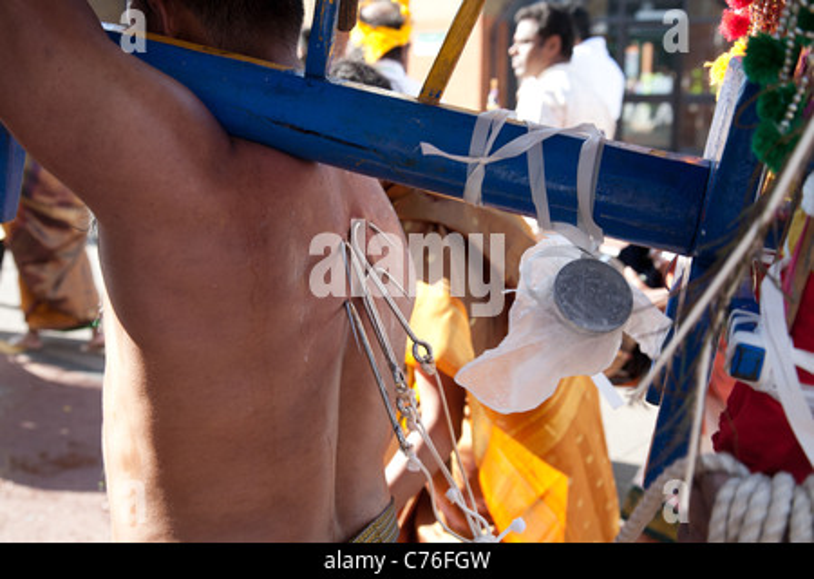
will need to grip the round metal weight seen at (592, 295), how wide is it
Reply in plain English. I'd estimate 0.08 m.
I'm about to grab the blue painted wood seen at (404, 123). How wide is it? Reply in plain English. Just about 0.08 m.
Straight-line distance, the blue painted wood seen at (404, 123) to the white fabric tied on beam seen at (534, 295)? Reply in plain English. approx 0.23 m
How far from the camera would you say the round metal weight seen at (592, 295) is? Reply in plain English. 1.31 m, roughly.
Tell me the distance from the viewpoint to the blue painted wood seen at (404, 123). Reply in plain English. Its depth is about 1.28 m.
